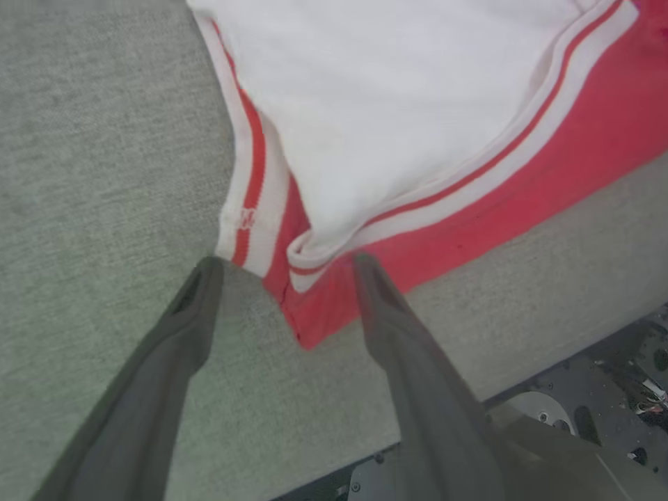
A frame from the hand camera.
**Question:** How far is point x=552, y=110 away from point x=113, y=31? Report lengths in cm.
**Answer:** 15.3 centimeters.

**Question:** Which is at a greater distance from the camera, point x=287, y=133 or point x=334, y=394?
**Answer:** Point x=334, y=394.

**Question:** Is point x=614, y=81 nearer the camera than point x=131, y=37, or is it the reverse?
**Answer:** Point x=131, y=37.

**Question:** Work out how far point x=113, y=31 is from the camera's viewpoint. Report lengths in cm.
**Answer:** 9.8 centimeters.

